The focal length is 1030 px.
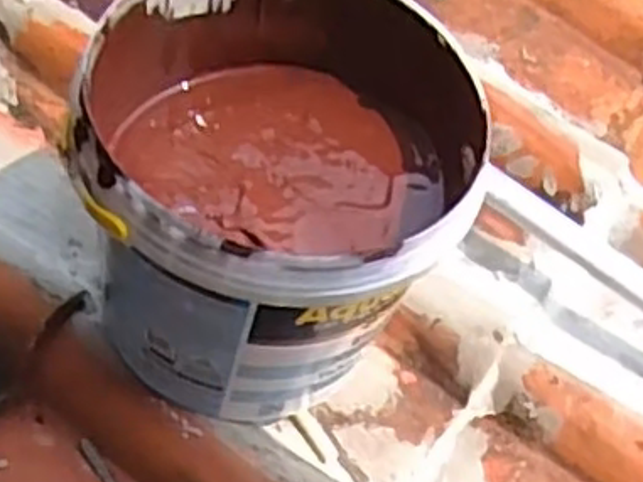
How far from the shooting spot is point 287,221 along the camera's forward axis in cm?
54.3

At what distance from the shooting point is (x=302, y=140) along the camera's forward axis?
0.589 m

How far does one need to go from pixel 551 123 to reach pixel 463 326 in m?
0.193

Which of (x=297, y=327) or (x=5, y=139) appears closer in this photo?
(x=297, y=327)

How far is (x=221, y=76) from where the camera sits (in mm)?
604

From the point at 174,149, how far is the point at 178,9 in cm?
7.6

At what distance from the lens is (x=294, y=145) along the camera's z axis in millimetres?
585

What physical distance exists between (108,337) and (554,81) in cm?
45.3

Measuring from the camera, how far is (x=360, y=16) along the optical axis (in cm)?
57.2

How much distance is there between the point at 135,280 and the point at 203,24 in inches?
5.92

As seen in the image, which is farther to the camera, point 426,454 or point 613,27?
point 613,27

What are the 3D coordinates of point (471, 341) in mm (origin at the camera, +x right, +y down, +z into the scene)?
(99, 66, 679)

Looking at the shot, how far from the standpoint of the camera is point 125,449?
0.615 metres

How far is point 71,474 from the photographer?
2.011ft

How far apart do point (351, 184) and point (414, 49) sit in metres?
0.079

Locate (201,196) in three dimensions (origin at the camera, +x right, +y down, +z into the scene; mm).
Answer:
(-64, -24, 554)

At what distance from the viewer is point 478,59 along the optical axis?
0.864 meters

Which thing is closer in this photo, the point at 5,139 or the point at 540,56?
the point at 5,139

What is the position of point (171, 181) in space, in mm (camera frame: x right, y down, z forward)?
(-81, -32, 558)

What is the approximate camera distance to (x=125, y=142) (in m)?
0.567

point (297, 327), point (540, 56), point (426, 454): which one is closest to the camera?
point (297, 327)

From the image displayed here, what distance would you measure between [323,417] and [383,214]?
171 millimetres

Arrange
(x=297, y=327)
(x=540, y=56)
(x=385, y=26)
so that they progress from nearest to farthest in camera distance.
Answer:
(x=297, y=327) → (x=385, y=26) → (x=540, y=56)
